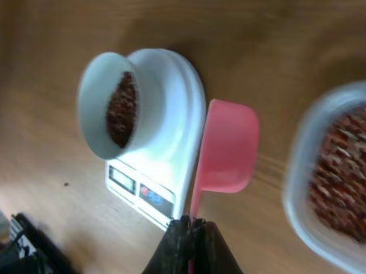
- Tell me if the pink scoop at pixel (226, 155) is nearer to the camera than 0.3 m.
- yes
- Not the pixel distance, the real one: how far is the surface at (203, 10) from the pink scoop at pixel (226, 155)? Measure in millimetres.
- The distance is about 260 mm.
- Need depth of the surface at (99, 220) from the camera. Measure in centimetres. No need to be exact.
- The camera is 47 cm from the surface at (99, 220).
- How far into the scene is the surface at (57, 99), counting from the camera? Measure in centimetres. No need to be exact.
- I'd estimate 56 cm.
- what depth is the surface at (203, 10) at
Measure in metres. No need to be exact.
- 0.31 m, roughly.
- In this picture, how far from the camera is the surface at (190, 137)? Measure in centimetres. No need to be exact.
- 30 cm or so.
